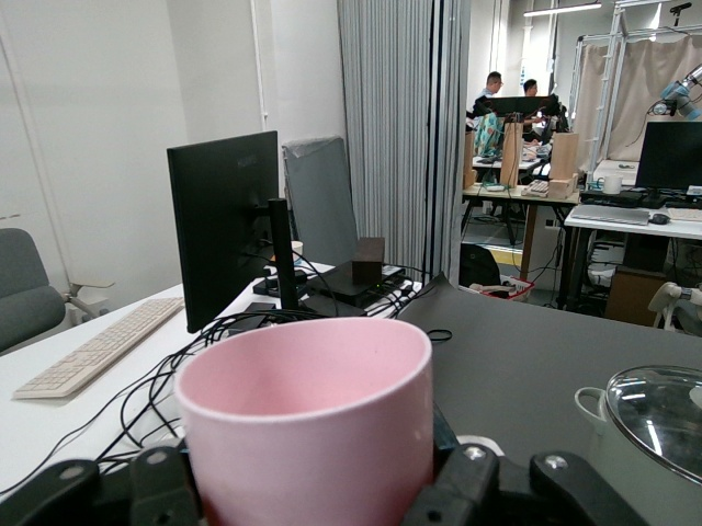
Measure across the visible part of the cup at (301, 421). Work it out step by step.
True size ≈ 6.3 cm
Endpoints: (182, 421), (432, 421)
Size in pixels = 432 - 182 = 250 px
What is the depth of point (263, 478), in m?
0.092
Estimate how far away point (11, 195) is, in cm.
184.0
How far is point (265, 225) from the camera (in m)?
1.032
